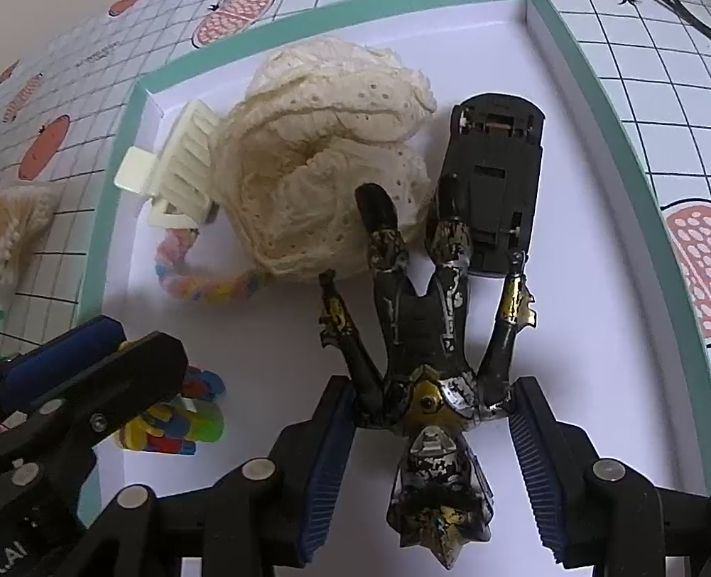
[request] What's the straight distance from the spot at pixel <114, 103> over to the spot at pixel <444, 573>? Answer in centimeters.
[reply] Roughly 35.0 centimeters.
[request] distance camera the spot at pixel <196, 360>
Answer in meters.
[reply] It's about 0.176 meters away.
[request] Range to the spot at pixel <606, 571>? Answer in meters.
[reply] About 0.048 meters.
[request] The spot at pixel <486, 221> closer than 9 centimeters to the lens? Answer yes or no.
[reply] no
